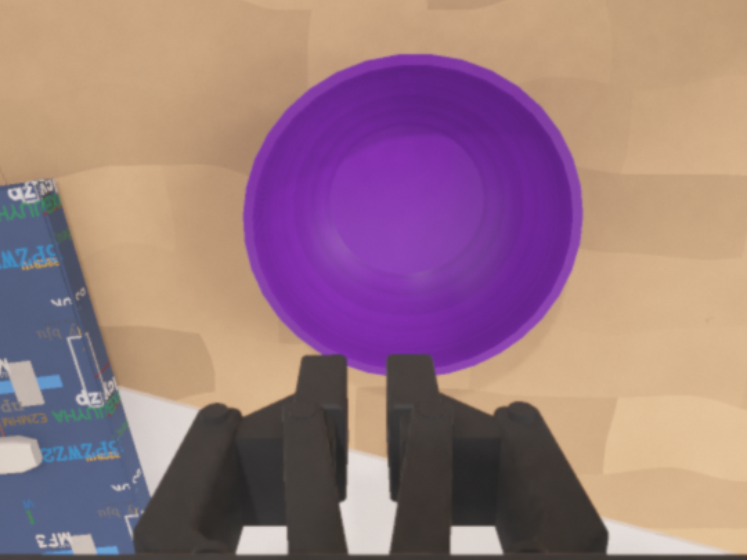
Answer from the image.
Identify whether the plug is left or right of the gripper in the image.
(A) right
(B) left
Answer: B
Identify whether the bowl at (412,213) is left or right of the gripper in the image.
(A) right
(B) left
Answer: A
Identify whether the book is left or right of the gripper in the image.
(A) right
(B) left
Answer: B
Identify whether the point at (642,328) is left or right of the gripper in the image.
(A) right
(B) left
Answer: A
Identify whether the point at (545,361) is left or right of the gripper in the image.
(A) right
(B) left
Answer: A
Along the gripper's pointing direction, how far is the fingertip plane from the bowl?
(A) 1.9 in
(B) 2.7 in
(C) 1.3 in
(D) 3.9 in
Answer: D
